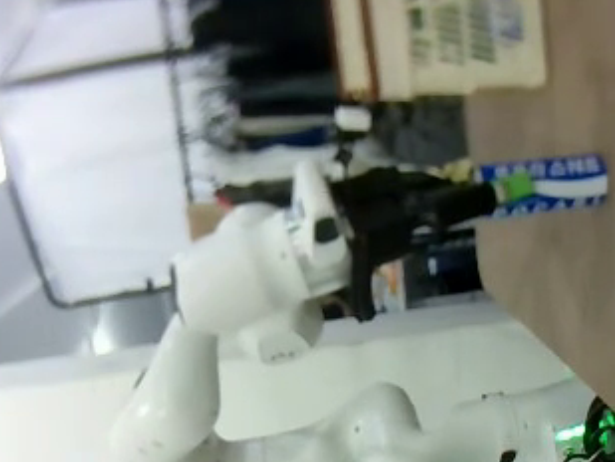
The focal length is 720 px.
**Question:** Need to know if the can @ [544, 184] is further from the camera than the spot at pixel [52, 104]. Write 1 for yes and 0 for no.
**Answer:** 0

**Question:** What distance separates the spot at pixel [261, 28] from the camera, in m?
**Answer:** 1.94 meters.

**Question:** How far off is the spot at pixel [174, 50] from whoever took this picture, in m?
**Answer:** 2.23 meters.

**Question:** What's the depth to the spot at pixel [540, 459], in m?
**Answer:** 0.99 meters.

**Question:** Find the distance between the spot at pixel [315, 445] and the camera. Answer in m.
**Answer:** 0.98 meters.

**Question:** closer one? the spot at pixel [546, 259] / the spot at pixel [38, 327]
**Answer:** The spot at pixel [546, 259].

